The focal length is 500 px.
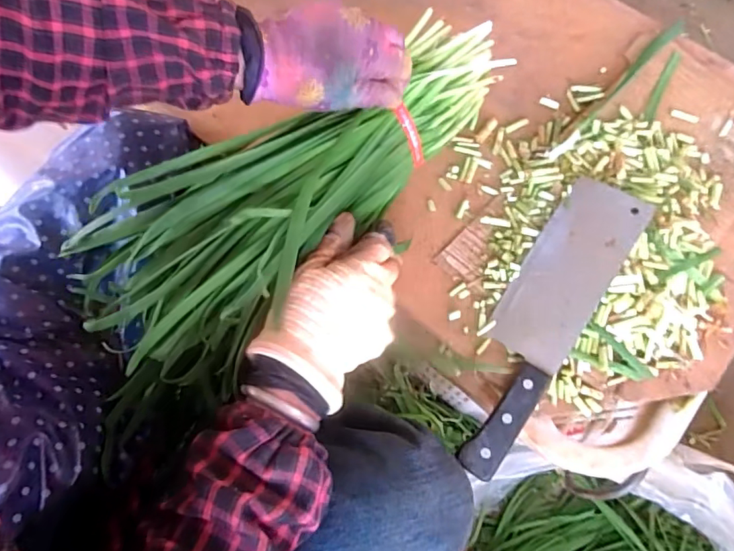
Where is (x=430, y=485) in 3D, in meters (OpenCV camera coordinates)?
(0.043, 0.141, 0.339)

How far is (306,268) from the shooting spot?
1.216 ft

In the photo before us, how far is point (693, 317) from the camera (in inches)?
17.33

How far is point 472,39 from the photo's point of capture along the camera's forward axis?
0.457 m

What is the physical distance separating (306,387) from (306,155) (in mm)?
188

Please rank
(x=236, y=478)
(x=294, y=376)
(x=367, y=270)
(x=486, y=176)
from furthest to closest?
(x=486, y=176) > (x=367, y=270) > (x=294, y=376) > (x=236, y=478)

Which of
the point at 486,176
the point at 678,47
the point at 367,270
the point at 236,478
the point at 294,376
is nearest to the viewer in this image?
the point at 236,478

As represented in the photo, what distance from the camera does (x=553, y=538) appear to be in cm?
69.4

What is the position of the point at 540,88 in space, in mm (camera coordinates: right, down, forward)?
(183, -197, 533)

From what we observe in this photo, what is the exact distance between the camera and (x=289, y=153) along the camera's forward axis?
1.340 feet

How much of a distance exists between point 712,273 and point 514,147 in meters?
0.207

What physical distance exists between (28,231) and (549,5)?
594 mm

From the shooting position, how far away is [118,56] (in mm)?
314

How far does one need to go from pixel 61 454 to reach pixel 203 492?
132 mm

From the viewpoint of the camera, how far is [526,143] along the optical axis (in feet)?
1.641

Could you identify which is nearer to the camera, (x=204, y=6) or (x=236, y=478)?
(x=236, y=478)

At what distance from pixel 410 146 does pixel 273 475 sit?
29.1 cm

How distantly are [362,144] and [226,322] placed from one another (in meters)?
0.182

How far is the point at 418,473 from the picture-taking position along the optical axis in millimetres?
340

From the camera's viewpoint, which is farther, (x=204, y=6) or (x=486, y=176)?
(x=486, y=176)

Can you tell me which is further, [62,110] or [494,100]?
[494,100]

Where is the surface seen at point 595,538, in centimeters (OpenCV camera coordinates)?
(30.9, 35.7, 69.1)

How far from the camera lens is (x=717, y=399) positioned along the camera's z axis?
802 mm
